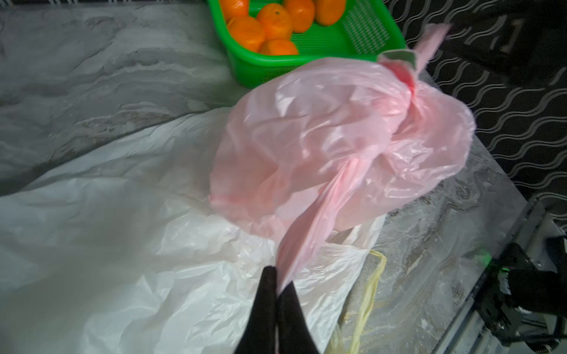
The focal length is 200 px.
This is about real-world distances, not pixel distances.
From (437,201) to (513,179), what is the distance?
339 mm

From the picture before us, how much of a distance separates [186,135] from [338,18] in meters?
0.45

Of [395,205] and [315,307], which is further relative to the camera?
[315,307]

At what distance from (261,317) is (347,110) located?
0.10 meters

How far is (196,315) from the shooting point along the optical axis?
0.683 ft

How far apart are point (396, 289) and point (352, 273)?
116 millimetres

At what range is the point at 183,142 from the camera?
0.29 m

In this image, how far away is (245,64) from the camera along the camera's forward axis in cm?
28.6

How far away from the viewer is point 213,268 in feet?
0.74

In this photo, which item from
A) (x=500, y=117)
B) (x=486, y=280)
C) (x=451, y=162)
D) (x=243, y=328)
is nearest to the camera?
(x=451, y=162)

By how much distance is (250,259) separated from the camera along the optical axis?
25.5cm

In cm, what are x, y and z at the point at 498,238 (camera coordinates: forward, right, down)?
(43.5, 45.2, 12.1)

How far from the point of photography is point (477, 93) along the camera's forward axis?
0.55 m

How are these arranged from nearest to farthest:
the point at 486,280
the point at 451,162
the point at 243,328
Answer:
the point at 451,162 → the point at 243,328 → the point at 486,280

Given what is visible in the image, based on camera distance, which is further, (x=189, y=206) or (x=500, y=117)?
(x=500, y=117)

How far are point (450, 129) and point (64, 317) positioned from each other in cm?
32.1

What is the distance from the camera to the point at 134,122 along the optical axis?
0.28 meters

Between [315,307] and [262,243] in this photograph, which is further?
[262,243]

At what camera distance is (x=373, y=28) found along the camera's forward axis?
442 millimetres

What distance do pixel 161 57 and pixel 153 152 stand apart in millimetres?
168

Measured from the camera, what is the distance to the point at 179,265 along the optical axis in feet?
0.69

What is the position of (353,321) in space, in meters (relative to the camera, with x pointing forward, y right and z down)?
(0.283, 0.095, 0.185)

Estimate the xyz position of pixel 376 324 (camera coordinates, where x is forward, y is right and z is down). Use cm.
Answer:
(29.9, 13.3, 19.9)
